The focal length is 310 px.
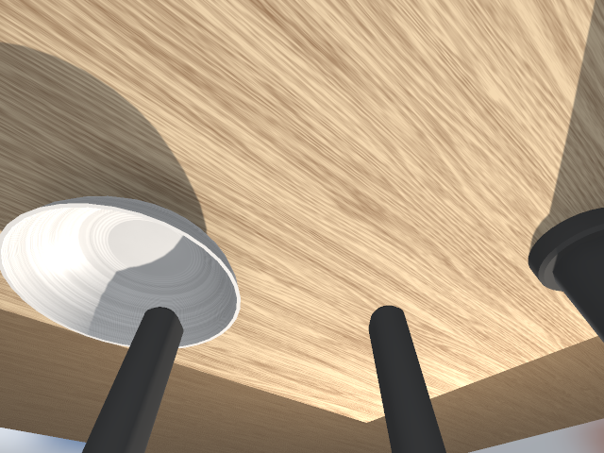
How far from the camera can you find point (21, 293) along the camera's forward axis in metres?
0.242

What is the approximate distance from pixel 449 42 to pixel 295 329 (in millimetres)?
316

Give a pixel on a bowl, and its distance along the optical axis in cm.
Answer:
(118, 268), 29.2 cm

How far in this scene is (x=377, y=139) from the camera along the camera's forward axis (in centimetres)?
21.5

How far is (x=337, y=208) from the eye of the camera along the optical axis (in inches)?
9.99

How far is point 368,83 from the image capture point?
7.53 inches

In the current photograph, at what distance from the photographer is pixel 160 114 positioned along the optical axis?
203mm

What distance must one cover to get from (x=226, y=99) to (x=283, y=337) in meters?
0.289

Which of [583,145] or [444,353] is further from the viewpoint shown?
[444,353]

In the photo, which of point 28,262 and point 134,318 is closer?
point 28,262

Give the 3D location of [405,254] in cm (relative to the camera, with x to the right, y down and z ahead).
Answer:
(9.7, 2.6, 28.9)

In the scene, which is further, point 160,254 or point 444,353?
point 444,353

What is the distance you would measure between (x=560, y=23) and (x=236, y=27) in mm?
180

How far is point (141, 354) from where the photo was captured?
0.312ft

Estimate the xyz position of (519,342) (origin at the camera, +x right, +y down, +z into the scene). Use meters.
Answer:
(0.278, 0.148, 0.394)

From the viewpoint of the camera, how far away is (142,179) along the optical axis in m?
0.235

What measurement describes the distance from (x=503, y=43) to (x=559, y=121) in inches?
2.87

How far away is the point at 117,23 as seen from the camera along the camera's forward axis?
0.559 feet
